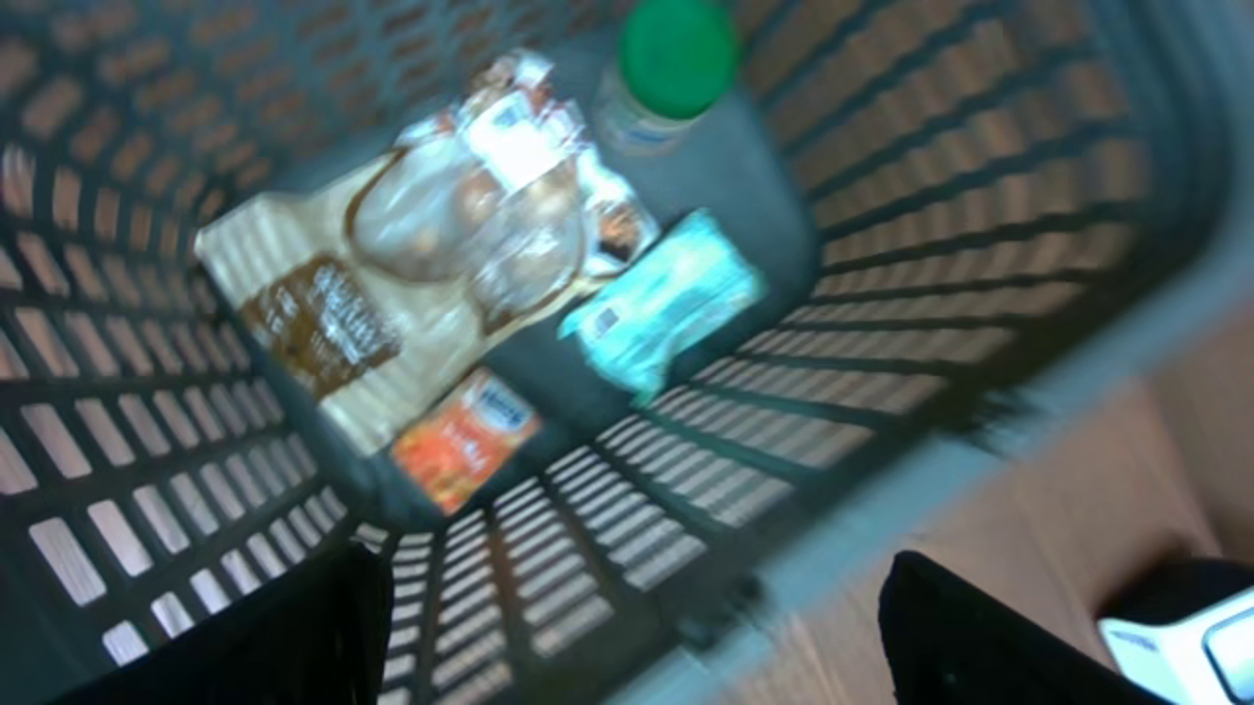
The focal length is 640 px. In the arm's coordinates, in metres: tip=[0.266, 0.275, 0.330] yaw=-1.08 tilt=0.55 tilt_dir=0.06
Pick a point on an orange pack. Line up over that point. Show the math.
Orange pack: pixel (465, 435)
Going straight down, the gripper lands at: (505, 429)
Error right in the image ≈ -0.023 m
Error up in the image ≈ -0.003 m
Image right, in the arm's axes = (cos(yaw), sin(yaw)) = (cos(-1.08), sin(-1.08)) = (0.471, -0.882)
Image up, in the arm's axes = (-sin(yaw), cos(yaw)) = (0.882, 0.471)
Move = error right · image right + error up · image up = -0.023 · (0.471, -0.882) + (-0.003) · (0.882, 0.471) = (-0.013, 0.019) m
New position = tip + move = (0.266, 0.275) + (-0.013, 0.019) = (0.253, 0.294) m
Distance to move = √((-0.013)² + 0.019²) = 0.023 m
Lined up before the move (within 0.02 m)? 0.023 ≥ 0.02, so no
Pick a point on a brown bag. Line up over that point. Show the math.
Brown bag: pixel (324, 324)
Going straight down, the gripper lands at: (505, 429)
Error right in the image ≈ -0.101 m
Error up in the image ≈ 0.059 m
Image right, in the arm's axes = (cos(yaw), sin(yaw)) = (cos(-1.08), sin(-1.08)) = (0.471, -0.882)
Image up, in the arm's axes = (-sin(yaw), cos(yaw)) = (0.882, 0.471)
Move = error right · image right + error up · image up = -0.101 · (0.471, -0.882) + 0.059 · (0.882, 0.471) = (0.004, 0.117) m
New position = tip + move = (0.266, 0.275) + (0.004, 0.117) = (0.270, 0.392) m
Distance to move = √(0.004² + 0.117²) = 0.117 m
Lined up before the move (within 0.02 m)? 0.117 ≥ 0.02, so no
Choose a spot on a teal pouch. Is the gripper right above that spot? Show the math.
Teal pouch: pixel (667, 302)
Going straight down, the gripper lands at: (505, 429)
Error right in the image ≈ 0.100 m
Error up in the image ≈ 0.078 m
Image right, in the arm's axes = (cos(yaw), sin(yaw)) = (cos(-1.08), sin(-1.08)) = (0.471, -0.882)
Image up, in the arm's axes = (-sin(yaw), cos(yaw)) = (0.882, 0.471)
Move = error right · image right + error up · image up = 0.100 · (0.471, -0.882) + 0.078 · (0.882, 0.471) = (0.116, -0.051) m
New position = tip + move = (0.266, 0.275) + (0.116, -0.051) = (0.382, 0.224) m
Distance to move = √(0.116² + (-0.051)²) = 0.127 m
Lined up (within 0.02 m)? 0.127 ≥ 0.02, so no
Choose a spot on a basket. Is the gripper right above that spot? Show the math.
Basket: pixel (941, 257)
Going straight down, the gripper lands at: (505, 429)
Error right in the image ≈ 0.221 m
Error up in the image ≈ 0.096 m
Image right, in the arm's axes = (cos(yaw), sin(yaw)) = (cos(-1.08), sin(-1.08)) = (0.471, -0.882)
Image up, in the arm's axes = (-sin(yaw), cos(yaw)) = (0.882, 0.471)
Move = error right · image right + error up · image up = 0.221 · (0.471, -0.882) + 0.096 · (0.882, 0.471) = (0.189, -0.150) m
New position = tip + move = (0.266, 0.275) + (0.189, -0.150) = (0.455, 0.125) m
Distance to move = √(0.189² + (-0.150)²) = 0.241 m
Lined up (within 0.02 m)? 0.241 ≥ 0.02, so no
